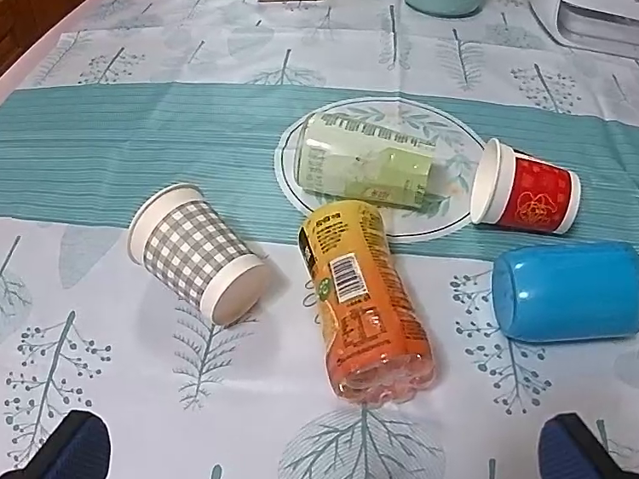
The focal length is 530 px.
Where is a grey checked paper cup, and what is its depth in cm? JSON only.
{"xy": [197, 253], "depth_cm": 34.4}
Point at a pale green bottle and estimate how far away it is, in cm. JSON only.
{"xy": [365, 157], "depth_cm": 41.1}
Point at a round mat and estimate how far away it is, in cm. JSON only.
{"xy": [459, 212], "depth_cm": 44.8}
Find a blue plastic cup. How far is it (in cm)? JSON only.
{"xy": [570, 291], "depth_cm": 32.7}
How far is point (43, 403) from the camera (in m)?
0.332
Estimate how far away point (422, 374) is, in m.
0.316
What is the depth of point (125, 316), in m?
0.380
